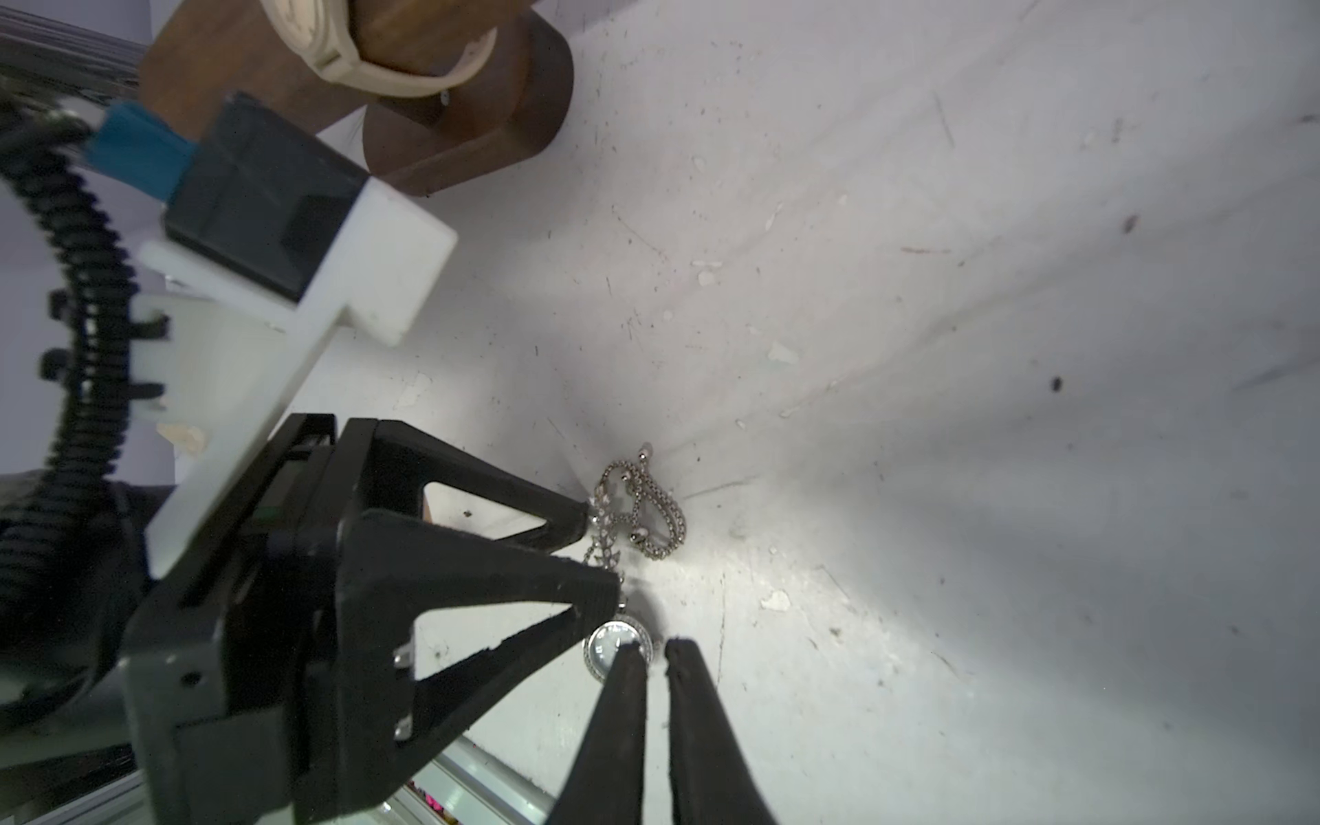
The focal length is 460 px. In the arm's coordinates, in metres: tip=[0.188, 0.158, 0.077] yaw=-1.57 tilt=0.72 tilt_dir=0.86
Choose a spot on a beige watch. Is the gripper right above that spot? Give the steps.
Beige watch: pixel (323, 32)
Where the gripper would land: (765, 568)
Gap right in the image ≈ -0.090 m
Gap up in the image ≈ 0.140 m
Image right, in the arm's axes = (cos(yaw), sin(yaw)) = (cos(-1.57), sin(-1.57)) = (0.001, -1.000)
Image up, in the arm's axes = (-sin(yaw), cos(yaw)) = (1.000, 0.001)
Move = gap right * image right + gap up * image up = -0.090 * (0.001, -1.000) + 0.140 * (1.000, 0.001) = (0.140, 0.090) m
New position = tip + move = (0.188, 0.158) + (0.140, 0.090) = (0.328, 0.248) m
Distance to move = sqrt(0.140^2 + 0.090^2) = 0.166 m
Lined up (within 0.02 m)? 0.166 >= 0.02, so no
